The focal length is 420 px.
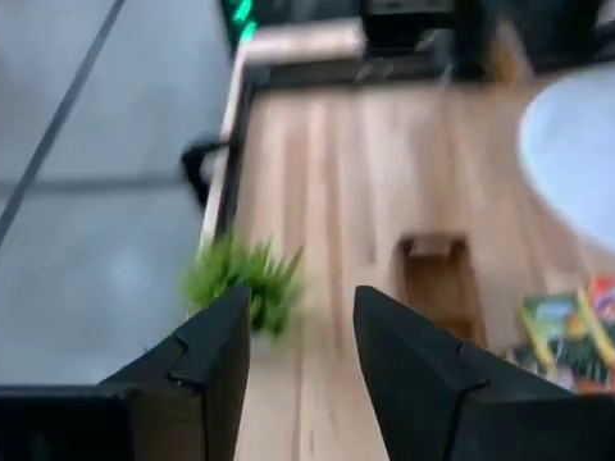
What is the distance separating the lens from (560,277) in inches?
18.82

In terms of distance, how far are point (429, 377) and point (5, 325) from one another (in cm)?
189.7

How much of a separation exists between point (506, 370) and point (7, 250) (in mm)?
2151

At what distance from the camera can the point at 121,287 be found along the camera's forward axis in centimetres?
157.6

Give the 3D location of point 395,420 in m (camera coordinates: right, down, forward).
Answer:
(0.017, 0.037, 0.082)

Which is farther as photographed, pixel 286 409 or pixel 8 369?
pixel 8 369

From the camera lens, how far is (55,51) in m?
2.660

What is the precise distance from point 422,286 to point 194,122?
74.65 inches

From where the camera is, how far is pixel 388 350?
0.084 m

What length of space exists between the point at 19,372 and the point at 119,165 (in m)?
1.021

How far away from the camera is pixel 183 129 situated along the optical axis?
209.1 centimetres

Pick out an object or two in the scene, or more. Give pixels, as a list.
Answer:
- plant (244,277)

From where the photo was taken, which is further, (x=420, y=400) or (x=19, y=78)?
(x=19, y=78)

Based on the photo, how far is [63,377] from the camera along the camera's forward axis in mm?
1376

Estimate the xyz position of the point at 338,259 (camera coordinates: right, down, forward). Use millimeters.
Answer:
(37, 36, 517)

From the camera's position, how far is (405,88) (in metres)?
0.690

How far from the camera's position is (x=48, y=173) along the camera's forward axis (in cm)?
199.2
